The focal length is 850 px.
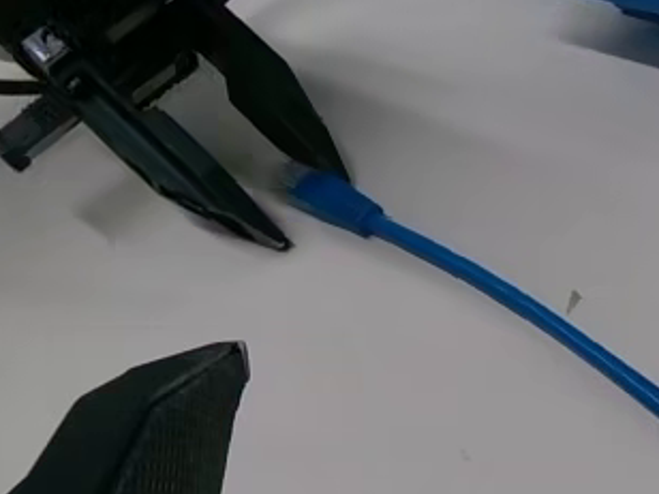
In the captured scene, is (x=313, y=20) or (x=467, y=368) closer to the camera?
(x=467, y=368)

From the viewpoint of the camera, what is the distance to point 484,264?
219 millimetres

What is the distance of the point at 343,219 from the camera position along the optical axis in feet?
0.796

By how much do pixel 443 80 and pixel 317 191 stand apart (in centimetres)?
6.0

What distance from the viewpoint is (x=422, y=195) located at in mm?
245

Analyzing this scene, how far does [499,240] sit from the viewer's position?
0.222 m

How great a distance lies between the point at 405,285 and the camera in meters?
0.225

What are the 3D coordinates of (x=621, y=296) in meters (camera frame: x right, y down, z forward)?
(0.070, 0.012, 0.196)

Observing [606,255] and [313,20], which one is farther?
[313,20]

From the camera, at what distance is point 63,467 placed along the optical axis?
71 millimetres

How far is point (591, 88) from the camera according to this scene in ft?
0.814

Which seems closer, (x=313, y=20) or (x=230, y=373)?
(x=230, y=373)

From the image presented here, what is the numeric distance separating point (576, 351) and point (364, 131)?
0.113m

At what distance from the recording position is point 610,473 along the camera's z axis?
168 millimetres

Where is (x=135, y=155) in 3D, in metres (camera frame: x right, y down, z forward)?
(-0.054, -0.026, 0.252)

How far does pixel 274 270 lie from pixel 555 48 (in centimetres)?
11.3

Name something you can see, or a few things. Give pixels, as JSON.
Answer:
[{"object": "strand", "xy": [630, 386]}]
